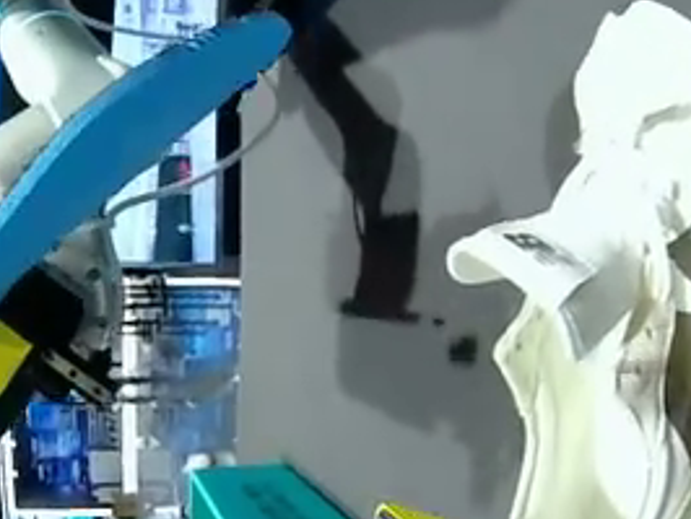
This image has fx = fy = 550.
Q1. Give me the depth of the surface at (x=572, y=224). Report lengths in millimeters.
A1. Around 188 millimeters.

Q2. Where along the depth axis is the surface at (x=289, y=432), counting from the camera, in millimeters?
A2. Looks like 757 millimeters.

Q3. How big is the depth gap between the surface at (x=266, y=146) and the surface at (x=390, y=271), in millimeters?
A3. By about 343 millimeters.

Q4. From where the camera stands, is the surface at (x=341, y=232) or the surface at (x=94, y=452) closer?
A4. The surface at (x=341, y=232) is in front.

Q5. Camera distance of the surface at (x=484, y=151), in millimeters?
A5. The camera is 420 millimeters from the surface at (x=484, y=151).

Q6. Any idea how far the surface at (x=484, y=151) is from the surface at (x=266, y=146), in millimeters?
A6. I get 532 millimeters.

